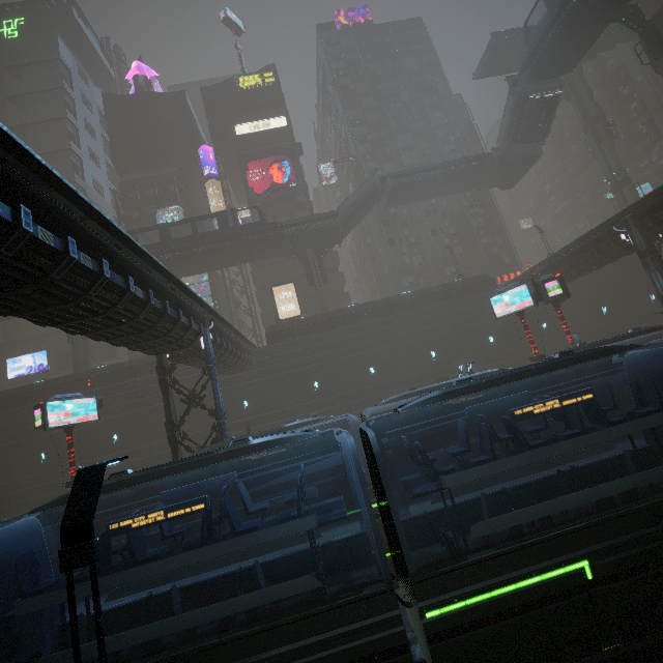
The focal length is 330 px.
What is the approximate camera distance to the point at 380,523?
40.8ft

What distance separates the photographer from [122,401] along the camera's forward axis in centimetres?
3000

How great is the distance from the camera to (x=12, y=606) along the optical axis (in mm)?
7047

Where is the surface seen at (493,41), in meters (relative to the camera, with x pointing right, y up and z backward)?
(19.50, 34.83, -39.88)

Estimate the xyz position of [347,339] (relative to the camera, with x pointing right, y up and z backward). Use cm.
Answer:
(154, -75, -3184)

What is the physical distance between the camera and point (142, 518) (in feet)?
20.7

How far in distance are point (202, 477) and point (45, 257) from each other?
945 cm

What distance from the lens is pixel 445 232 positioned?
149ft

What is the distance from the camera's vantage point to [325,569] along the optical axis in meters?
8.35

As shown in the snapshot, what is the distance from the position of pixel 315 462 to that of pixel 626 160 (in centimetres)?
7697

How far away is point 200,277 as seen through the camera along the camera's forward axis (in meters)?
43.5

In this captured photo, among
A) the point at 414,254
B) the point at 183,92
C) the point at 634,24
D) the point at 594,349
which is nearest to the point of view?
the point at 594,349

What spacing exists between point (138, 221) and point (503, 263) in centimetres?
5047

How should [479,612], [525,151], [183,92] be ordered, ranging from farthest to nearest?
[183,92], [525,151], [479,612]

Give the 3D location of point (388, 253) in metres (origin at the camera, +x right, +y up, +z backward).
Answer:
(7.72, 10.50, -44.50)

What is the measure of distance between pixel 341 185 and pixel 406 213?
20287 millimetres

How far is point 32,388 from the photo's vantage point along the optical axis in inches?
1204

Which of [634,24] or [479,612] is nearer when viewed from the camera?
[479,612]

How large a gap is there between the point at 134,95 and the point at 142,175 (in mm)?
12599

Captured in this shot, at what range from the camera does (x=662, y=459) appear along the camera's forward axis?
9.20m

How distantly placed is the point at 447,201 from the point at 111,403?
4811cm

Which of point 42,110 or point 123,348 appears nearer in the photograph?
point 123,348

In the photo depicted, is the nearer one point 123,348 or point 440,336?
point 440,336
